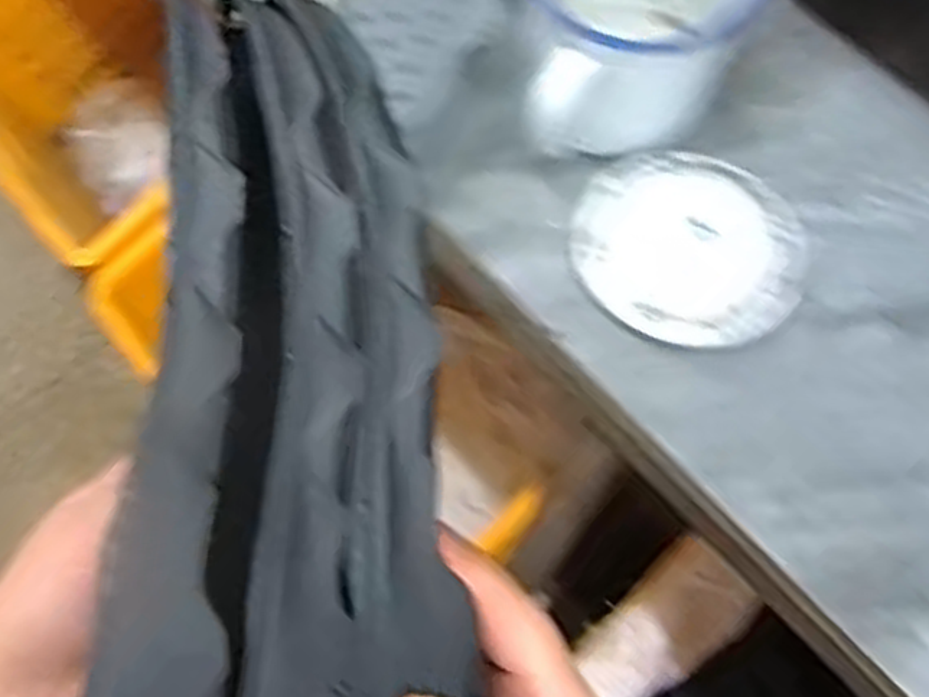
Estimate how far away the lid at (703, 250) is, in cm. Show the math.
Edge pixels: (567, 250), (808, 250)
True size ≈ 11.8 cm
Size in the image = 808 − 567 = 241 px
Focal length ≈ 1090 px
Depth = focal length × true size / size in the image = 1090 × 11.8 / 241 = 53.4 cm
